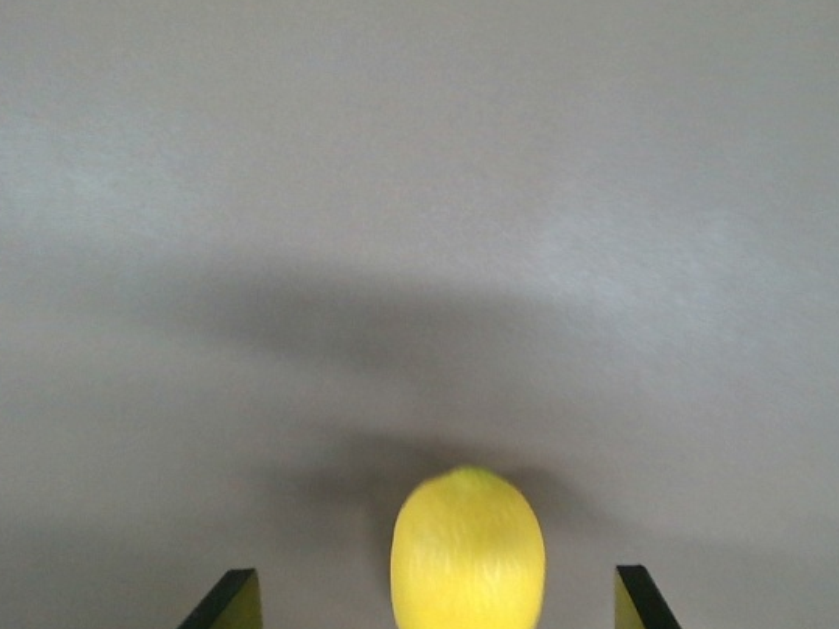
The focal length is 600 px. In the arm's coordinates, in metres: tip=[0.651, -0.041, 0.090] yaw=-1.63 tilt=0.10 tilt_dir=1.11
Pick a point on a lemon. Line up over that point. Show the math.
Lemon: at (467, 570)
Spot straight below the gripper: (455, 527)
Gap right in the image: about 0.005 m
Gap up in the image: about -0.013 m
Image right, in the arm's axes = (cos(yaw), sin(yaw)) = (cos(-1.63), sin(-1.63)) = (-0.059, -0.998)
Image up, in the arm's axes = (-sin(yaw), cos(yaw)) = (0.998, -0.059)
Move = gap right * image right + gap up * image up = 0.005 * (-0.059, -0.998) + (-0.013) * (0.998, -0.059) = (-0.013, -0.004) m
Goal = tip + move = (0.651, -0.041) + (-0.013, -0.004) = (0.638, -0.045) m
Length of the move = sqrt((-0.013)^2 + (-0.004)^2) = 0.014 m
Already lined up (within 0.02 m)? 0.014 < 0.02, so yes
